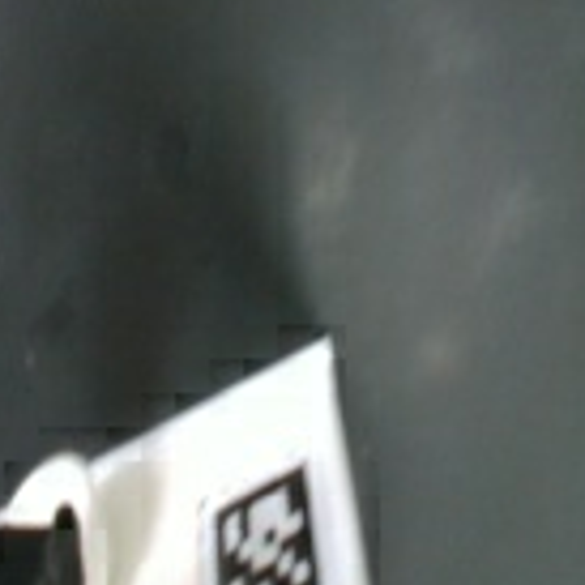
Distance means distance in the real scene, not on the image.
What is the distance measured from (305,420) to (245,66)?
4.5cm

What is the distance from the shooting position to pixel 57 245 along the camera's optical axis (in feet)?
0.468

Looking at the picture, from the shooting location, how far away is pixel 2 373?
0.492 ft

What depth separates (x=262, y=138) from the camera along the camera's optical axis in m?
0.142

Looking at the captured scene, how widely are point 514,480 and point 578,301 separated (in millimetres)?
33

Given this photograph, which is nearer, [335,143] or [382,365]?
[335,143]

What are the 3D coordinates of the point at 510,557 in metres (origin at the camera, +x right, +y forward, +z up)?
(0.062, 0.192, -0.042)

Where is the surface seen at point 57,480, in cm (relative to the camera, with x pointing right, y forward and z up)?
(-4.8, 14.3, -2.2)

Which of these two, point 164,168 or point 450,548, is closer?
point 164,168

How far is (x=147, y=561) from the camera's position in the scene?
0.463ft

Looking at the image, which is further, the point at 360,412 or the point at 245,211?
the point at 360,412

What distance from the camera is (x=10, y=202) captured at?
5.45 inches

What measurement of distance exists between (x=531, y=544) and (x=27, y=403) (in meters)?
0.134

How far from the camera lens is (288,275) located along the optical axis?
15.3 cm

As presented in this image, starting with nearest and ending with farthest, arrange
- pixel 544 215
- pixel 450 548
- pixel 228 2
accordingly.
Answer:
pixel 228 2
pixel 544 215
pixel 450 548

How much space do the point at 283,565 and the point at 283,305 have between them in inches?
1.46

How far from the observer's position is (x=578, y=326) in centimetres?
17.0

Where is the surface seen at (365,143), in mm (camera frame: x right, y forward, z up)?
(16, 146, 18)

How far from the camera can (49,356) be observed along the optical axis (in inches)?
5.92

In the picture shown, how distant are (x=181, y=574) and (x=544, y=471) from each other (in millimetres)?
102

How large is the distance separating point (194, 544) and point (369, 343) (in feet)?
0.162

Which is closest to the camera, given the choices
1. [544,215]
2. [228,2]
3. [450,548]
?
[228,2]

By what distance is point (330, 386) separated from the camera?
0.498 feet
